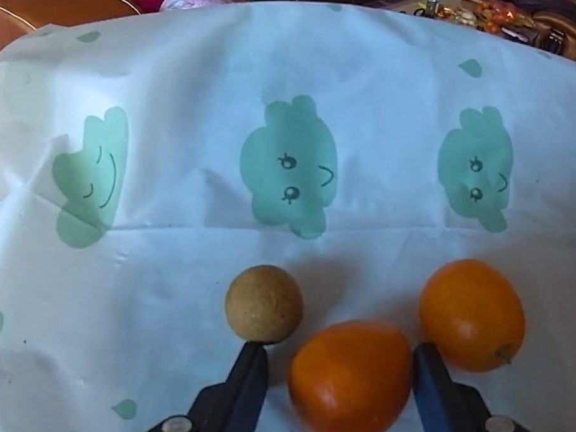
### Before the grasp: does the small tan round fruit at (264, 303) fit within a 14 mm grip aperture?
No

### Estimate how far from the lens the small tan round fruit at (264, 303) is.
~11.5 cm

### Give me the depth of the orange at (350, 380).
~9.4 cm

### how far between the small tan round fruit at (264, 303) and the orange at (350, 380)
~3.7 cm

